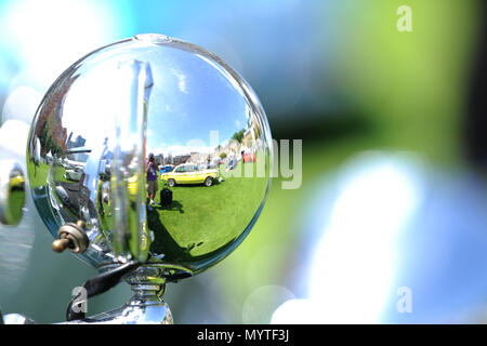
In camera coordinates, the brass screw at (71, 238) has a depth of 68.2 cm.
The distance of the chrome base at (135, 309) from pixel (212, 243) is about 8.5 cm.
In camera coordinates, the chrome base has a depth of 71.8 cm.
The real-world distance between the chrome ball at (150, 156) and the brass screw at (71, 238) is approximately 9.3 cm.
Seen from the camera, the chrome ball lies at a depth of 66.2 cm.
From where the picture was taken, pixel (170, 186) is about 67.4 cm away.
